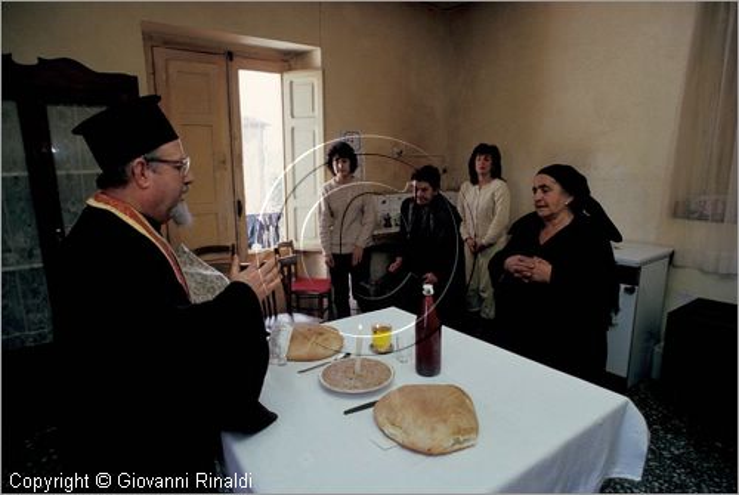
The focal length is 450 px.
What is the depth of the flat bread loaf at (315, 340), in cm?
158.1
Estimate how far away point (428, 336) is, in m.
1.410
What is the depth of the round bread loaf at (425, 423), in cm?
111.8
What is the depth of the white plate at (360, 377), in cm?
137.0
